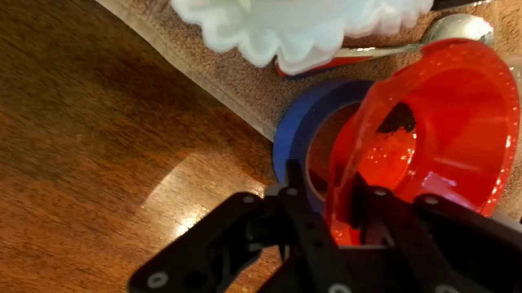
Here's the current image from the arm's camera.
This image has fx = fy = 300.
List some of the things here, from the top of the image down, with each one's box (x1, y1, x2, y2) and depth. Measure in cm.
- white scalloped bowl: [171, 0, 433, 74], 14.9 cm
- brown towel: [97, 0, 522, 218], 20.3 cm
- metal spoon: [309, 14, 494, 71], 24.0 cm
- blue ring: [272, 79, 374, 214], 19.6 cm

